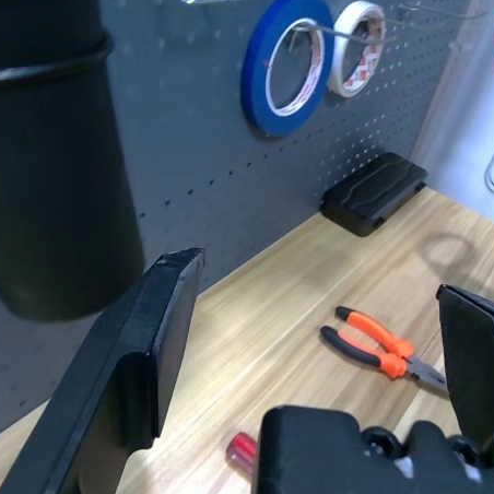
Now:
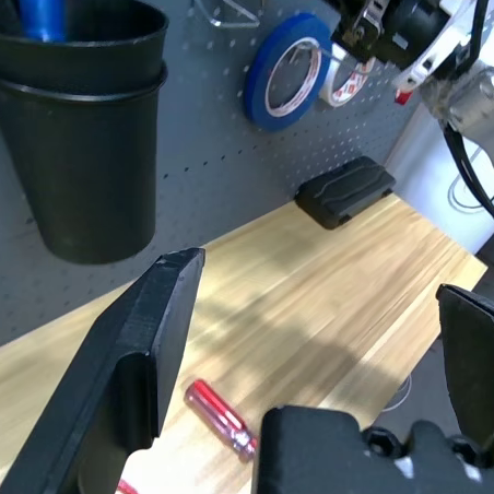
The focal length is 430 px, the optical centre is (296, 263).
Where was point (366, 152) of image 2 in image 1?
[389, 147]
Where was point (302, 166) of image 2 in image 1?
[322, 172]
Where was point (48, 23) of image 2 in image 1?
out of view
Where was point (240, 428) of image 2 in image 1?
hidden
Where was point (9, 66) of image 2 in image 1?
out of view
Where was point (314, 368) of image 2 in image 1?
[373, 400]
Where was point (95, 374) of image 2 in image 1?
on the gripper
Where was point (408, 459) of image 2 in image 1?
on the gripper
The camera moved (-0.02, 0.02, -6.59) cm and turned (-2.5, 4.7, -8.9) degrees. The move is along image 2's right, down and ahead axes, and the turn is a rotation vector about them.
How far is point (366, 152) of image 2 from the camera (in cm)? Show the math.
Same point in image 1: (389, 147)
Lens distortion: small
With the camera's turn undone = (389, 147) rotated by (2.5, -4.7, 8.9) degrees = (372, 142)
Shift in y = 142 - 152 = -10 px
Pixels from centre = 142 - 263 = -121 px
Depth = (focal length · move down - pixels from centre · move ahead) / shift = (430 · 0.02 - (-121) · (-6.59)) / (-10) = (8.6 - 797.39) / (-10) = -788.79 / (-10) = 78.9 cm
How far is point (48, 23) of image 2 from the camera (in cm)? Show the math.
Same point in image 1: out of view, so can't triangulate
Estimated depth ≈ 19.6 cm
